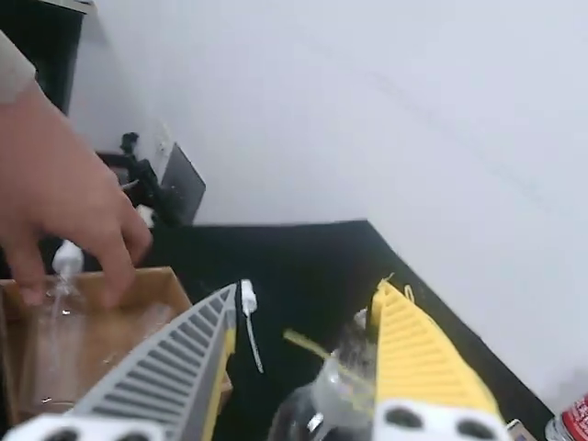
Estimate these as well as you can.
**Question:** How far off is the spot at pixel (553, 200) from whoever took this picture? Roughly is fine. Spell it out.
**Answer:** six hundred two millimetres

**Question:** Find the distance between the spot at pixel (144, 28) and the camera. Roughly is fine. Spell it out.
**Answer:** one thousand five hundred seventy-seven millimetres

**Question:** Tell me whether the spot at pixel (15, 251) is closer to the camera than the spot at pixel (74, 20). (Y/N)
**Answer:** Y

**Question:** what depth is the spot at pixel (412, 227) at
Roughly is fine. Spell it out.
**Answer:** seven hundred eighty-one millimetres

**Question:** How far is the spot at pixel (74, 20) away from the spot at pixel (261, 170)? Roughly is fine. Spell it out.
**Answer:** one thousand fifteen millimetres

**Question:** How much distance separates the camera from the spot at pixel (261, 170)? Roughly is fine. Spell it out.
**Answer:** one thousand one hundred twenty-five millimetres

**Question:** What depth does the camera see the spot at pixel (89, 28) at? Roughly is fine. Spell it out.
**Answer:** one thousand five hundred seventy-three millimetres

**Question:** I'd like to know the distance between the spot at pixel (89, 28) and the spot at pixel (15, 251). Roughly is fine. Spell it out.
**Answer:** one thousand five hundred sixty-two millimetres

